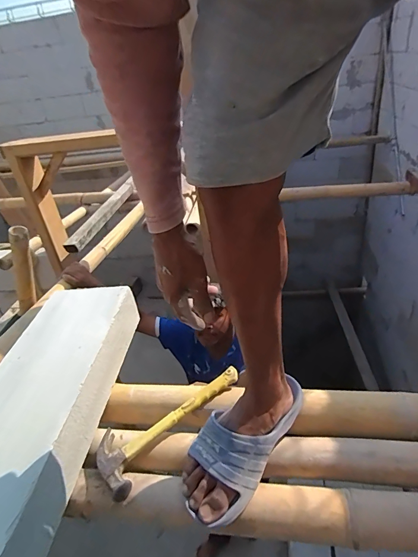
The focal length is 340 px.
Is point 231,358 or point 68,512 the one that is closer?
point 68,512

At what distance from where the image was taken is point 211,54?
291 mm

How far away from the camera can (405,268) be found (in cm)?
224.3

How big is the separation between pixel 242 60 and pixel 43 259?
1.628 m

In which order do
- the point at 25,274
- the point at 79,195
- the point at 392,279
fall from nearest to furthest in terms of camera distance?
the point at 25,274 → the point at 79,195 → the point at 392,279

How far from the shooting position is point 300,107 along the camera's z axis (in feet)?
1.001

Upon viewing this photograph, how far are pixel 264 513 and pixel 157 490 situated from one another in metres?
0.168

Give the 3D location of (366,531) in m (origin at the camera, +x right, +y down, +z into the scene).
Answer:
(0.205, 0.330, 0.444)

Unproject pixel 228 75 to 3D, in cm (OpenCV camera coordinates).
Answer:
(1.6, -16.6, 27.9)

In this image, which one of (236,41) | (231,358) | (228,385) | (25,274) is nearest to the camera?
(236,41)

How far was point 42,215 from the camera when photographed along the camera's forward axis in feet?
4.915

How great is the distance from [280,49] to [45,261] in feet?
5.410

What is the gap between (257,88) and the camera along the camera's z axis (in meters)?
0.286

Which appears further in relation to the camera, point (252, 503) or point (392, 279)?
point (392, 279)

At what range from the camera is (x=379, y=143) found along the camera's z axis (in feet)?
8.218

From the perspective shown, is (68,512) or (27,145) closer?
(68,512)

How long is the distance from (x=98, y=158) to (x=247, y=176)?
100.06 inches

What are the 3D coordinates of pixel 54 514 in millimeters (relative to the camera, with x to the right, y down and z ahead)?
(-220, 335, 484)

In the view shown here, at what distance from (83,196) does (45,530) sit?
188.4 centimetres

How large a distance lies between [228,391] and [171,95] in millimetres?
501

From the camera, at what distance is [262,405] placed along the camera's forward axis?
520 millimetres

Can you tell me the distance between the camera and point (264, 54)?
0.923 ft

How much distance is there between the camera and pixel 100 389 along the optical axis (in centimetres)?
63.5
